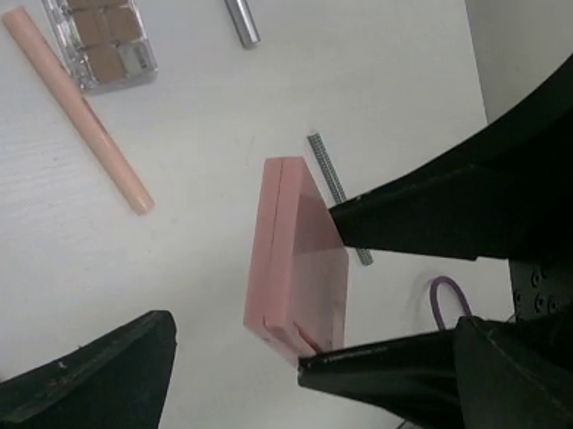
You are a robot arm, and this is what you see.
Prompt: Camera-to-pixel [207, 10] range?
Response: 41.9 cm

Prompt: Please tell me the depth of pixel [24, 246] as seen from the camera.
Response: 32.2 cm

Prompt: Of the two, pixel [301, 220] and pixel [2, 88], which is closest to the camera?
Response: Pixel [301, 220]

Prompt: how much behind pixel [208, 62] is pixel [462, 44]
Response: 24.8 cm

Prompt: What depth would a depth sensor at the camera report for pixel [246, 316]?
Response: 14.8 cm

